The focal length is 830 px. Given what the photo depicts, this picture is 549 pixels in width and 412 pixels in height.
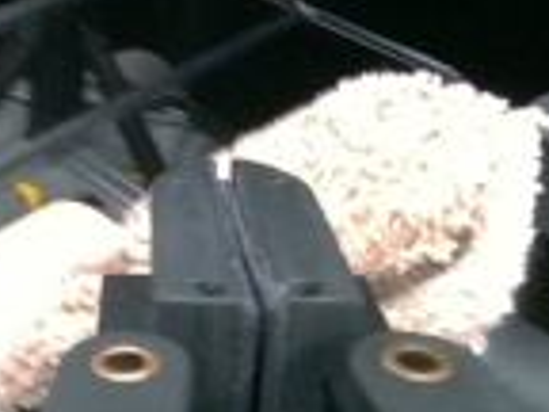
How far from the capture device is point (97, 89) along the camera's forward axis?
1.496 metres

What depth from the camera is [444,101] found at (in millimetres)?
154

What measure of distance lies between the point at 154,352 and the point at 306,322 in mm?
16

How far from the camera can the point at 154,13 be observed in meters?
1.522

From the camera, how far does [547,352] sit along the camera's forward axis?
1453 millimetres

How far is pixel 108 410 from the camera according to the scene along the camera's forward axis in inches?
2.57

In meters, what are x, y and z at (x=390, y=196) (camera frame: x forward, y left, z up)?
(0.129, -0.017, 0.001)

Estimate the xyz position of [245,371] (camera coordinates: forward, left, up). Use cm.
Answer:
(8.5, 0.3, -1.7)

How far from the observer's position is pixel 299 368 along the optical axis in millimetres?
83

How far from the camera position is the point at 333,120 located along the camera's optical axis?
0.138 metres

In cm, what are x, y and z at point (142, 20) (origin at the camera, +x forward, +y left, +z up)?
(154.0, 25.1, 35.0)

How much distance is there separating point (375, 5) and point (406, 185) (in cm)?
119.8

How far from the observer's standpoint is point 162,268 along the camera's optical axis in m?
0.086

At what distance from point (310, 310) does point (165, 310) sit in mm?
14

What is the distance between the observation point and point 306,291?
0.084 meters
